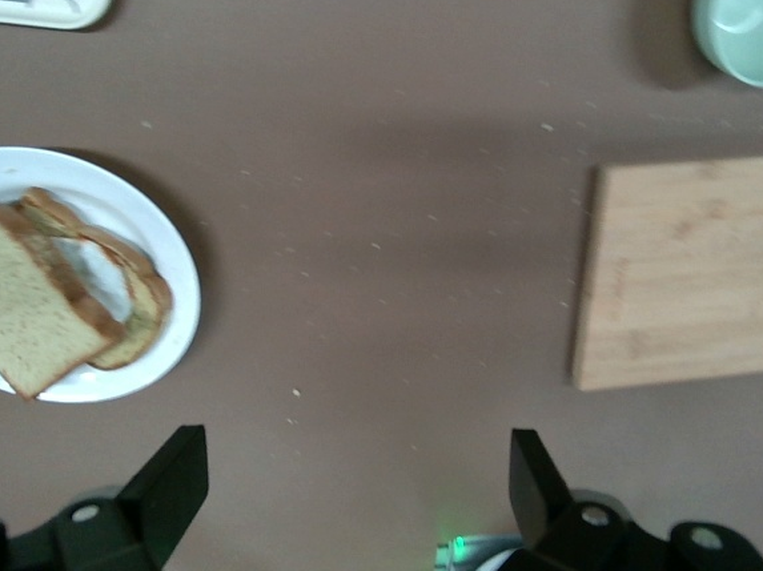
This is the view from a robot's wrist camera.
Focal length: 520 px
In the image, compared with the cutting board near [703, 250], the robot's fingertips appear lower.
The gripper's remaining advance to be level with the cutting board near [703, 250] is 32 cm.
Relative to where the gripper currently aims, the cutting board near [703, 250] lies 30 cm to the right and 3 cm up.
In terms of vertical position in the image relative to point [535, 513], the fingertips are further up.
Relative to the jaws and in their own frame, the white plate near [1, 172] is 28 cm to the left, 9 cm up and 22 cm forward.
